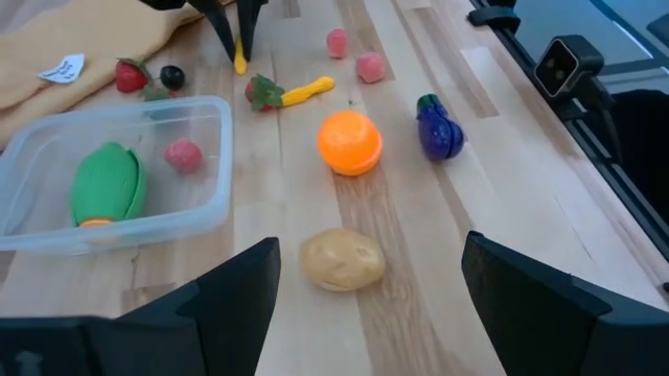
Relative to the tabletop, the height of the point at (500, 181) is 0.0 cm.
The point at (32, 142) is 4.7 cm above the tabletop.
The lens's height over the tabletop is 24.6 cm.
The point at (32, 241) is 5.2 cm above the tabletop.
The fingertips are 14.4 cm off the tabletop.
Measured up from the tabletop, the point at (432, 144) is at 2.3 cm.
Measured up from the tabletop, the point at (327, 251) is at 3.4 cm.
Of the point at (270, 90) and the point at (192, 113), the point at (192, 113) is higher.
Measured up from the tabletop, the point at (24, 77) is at 1.7 cm.
